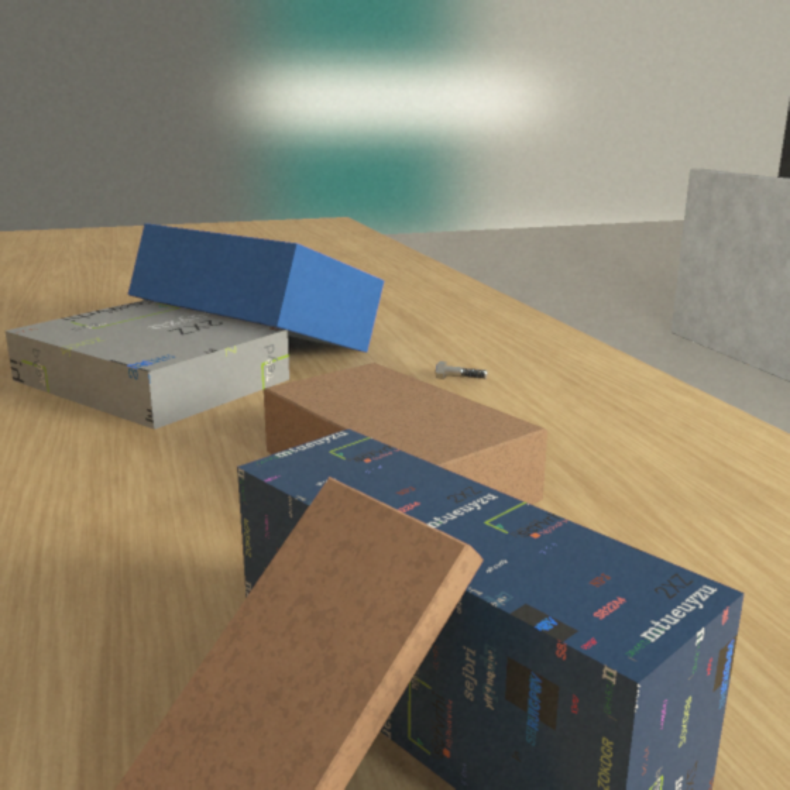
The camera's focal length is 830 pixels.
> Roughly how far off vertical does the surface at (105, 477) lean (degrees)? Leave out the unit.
90
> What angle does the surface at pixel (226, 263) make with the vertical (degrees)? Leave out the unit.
23
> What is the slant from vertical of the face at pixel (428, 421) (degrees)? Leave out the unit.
90
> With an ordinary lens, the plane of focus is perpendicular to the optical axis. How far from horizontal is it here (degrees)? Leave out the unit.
70
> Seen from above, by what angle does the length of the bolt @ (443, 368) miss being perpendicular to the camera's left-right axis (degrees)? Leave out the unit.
73
